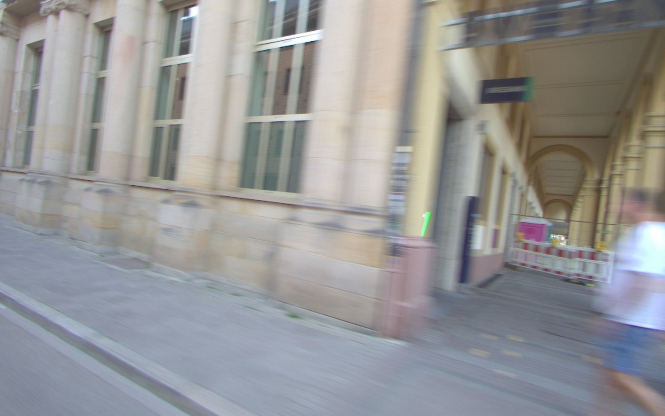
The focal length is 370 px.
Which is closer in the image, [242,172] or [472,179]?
[242,172]

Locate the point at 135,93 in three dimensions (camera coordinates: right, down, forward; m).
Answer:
(-4.35, -2.42, 8.26)

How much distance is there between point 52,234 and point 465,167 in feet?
33.1

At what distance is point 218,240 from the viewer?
6425 mm

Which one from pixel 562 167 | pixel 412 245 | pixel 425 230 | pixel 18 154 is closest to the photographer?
pixel 412 245

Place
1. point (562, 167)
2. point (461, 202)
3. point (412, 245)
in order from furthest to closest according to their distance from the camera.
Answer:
point (562, 167) → point (461, 202) → point (412, 245)

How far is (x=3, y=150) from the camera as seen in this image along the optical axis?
39.7 feet

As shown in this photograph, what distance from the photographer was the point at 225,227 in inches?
252

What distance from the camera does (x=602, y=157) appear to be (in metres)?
18.6

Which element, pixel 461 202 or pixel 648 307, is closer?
pixel 648 307

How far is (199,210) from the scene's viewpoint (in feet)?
20.8

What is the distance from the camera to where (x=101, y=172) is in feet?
26.3

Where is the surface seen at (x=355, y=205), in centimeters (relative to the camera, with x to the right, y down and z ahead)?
(30, -2, 471)

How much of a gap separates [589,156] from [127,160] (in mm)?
20394

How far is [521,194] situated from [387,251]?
17361mm

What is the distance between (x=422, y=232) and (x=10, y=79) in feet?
45.7

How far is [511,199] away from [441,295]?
28.7ft

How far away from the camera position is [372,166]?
15.3ft

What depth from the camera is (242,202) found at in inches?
251

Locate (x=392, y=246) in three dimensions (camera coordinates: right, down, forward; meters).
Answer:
(0.70, 0.44, 4.37)

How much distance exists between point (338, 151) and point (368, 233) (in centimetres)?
119

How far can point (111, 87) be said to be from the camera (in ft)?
26.4

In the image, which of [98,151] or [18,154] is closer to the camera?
[98,151]
